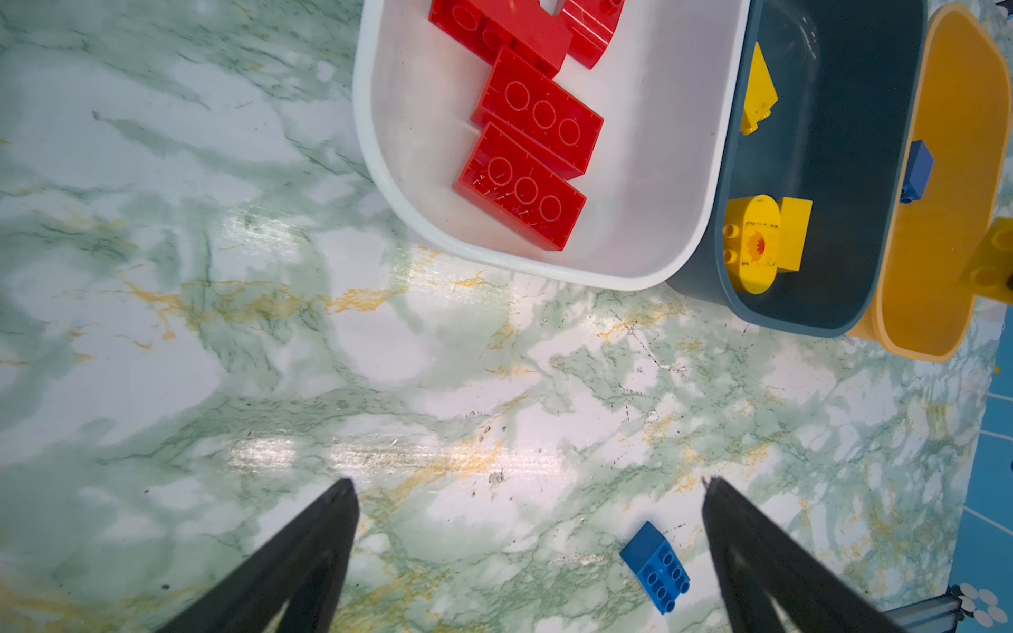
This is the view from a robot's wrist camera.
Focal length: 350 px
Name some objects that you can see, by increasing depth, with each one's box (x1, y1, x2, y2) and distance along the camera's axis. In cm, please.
red toy brick: [454, 124, 586, 251]; 17.9 cm
red toy brick: [472, 47, 604, 179]; 18.6 cm
white plastic bin: [353, 0, 749, 290]; 21.4 cm
yellow toy brick: [741, 43, 778, 136]; 23.0 cm
yellow toy brick: [723, 195, 781, 294]; 23.8 cm
blue toy brick: [620, 522, 690, 615]; 25.1 cm
yellow toy brick: [777, 197, 813, 272]; 25.4 cm
dark blue plastic bin: [667, 0, 926, 337]; 27.4 cm
blue toy brick: [900, 141, 934, 204]; 31.5 cm

